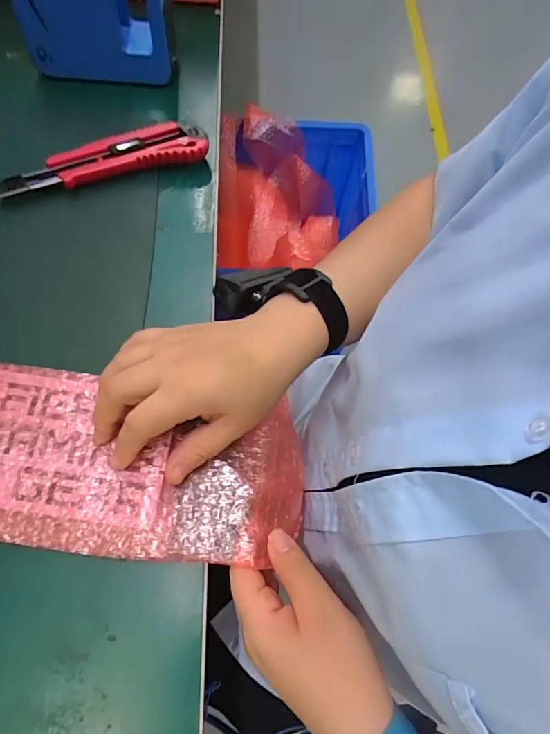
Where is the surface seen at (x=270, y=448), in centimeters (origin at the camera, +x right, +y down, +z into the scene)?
(-0.5, 6.4, 29.9)

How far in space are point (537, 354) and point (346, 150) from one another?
0.938 metres

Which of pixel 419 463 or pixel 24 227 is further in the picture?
pixel 24 227

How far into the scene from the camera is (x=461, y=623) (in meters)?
0.159

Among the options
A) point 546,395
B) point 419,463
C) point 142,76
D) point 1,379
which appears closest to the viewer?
point 546,395

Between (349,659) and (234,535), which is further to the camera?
(234,535)

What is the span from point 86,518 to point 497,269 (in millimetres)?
266

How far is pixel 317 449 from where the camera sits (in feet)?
1.153

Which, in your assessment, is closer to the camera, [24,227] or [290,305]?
[290,305]

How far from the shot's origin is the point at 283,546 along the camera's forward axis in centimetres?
25.2

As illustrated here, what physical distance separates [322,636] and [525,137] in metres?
0.277

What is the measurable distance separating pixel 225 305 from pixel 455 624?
10.10 inches

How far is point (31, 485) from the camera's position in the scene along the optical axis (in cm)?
26.3

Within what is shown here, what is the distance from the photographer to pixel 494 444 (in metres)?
0.180

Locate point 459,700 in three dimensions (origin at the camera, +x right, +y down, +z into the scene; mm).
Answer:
(72, 133, 156)

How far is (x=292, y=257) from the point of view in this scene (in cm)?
80.9

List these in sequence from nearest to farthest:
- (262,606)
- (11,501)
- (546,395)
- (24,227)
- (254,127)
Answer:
(546,395) < (262,606) < (11,501) < (24,227) < (254,127)

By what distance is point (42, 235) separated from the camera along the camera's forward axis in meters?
0.364

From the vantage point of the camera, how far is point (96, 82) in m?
0.441

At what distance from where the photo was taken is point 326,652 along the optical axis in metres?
0.213

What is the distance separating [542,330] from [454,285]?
4.8 cm

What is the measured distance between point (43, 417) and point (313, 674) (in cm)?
23.3

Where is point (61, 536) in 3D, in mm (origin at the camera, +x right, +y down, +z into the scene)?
(-137, 111, 251)
